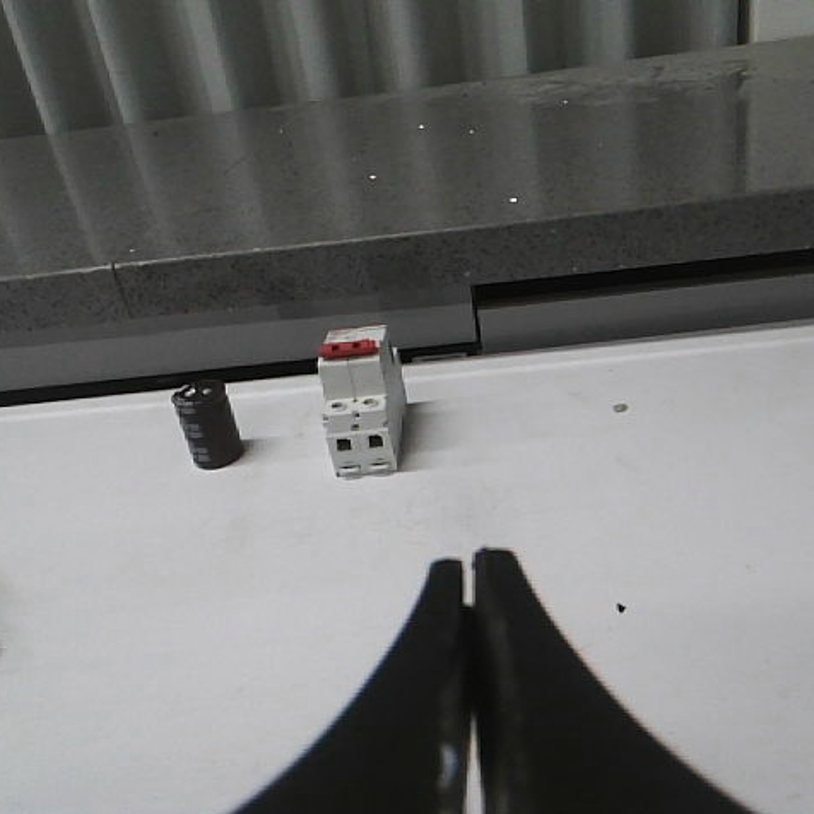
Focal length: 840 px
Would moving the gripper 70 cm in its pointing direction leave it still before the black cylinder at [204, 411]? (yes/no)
No.
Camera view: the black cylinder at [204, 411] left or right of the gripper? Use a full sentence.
From the hand's current position, the black cylinder at [204, 411] is to the left.
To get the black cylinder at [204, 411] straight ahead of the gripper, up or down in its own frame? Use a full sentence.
In the gripper frame, pointing straight at the black cylinder at [204, 411] requires the gripper to move down.
